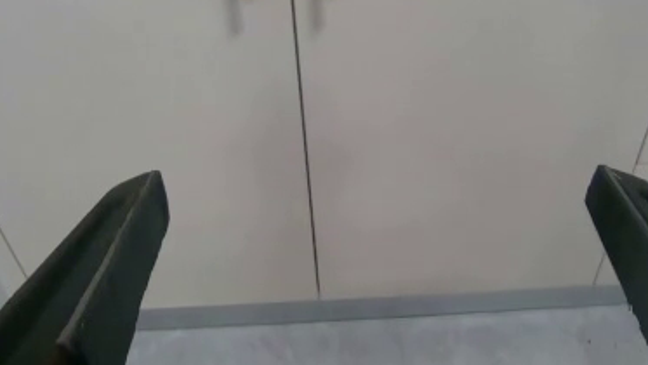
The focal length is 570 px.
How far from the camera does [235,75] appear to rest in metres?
0.617

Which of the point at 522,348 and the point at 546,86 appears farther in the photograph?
the point at 522,348

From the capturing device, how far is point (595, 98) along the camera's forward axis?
648 millimetres

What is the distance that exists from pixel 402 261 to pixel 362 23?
0.362m

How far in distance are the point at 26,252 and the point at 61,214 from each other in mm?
92

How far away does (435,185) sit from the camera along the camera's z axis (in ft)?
2.359

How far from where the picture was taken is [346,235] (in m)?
0.767

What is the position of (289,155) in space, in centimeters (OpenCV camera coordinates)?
(-4.0, -3.2, 68.2)

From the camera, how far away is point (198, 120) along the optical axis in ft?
2.128

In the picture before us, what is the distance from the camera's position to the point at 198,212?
73.0cm

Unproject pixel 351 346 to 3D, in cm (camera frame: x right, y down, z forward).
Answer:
(4.7, 26.4, 89.1)

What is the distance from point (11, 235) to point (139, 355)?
29.0 centimetres

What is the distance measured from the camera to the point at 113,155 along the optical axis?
671 mm

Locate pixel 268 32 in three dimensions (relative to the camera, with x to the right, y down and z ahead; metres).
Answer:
(-0.055, -0.155, 0.589)

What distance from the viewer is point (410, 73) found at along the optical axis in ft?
2.042

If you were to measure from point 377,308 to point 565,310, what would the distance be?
0.318 meters

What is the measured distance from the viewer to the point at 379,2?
0.573m

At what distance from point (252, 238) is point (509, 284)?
39.9cm

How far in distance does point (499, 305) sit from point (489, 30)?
0.510 metres

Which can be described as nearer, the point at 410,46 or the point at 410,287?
the point at 410,46

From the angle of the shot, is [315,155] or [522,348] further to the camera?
[522,348]
